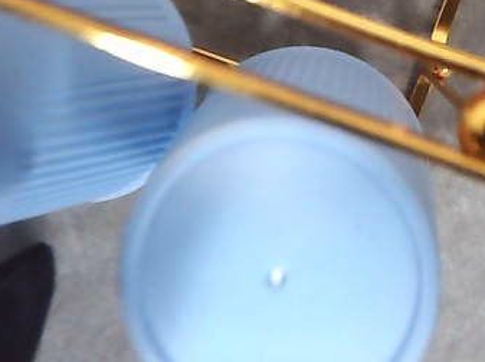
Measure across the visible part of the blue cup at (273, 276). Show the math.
Physical size ≈ 5.4 cm
Opposite edges: (127, 227), (432, 329)
Size in pixels = √((432 − 127)² + (329 − 227)²) = 322 px
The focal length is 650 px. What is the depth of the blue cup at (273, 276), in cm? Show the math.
Depth = focal length × physical size ÷ size in pixels = 650 × 5.4 ÷ 322 = 10.9 cm
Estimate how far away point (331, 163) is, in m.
0.106
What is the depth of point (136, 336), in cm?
11.2
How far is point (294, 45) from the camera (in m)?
0.243
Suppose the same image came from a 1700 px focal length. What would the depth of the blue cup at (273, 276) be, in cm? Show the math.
Depth = focal length × physical size ÷ size in pixels = 1700 × 5.4 ÷ 322 = 28.5 cm
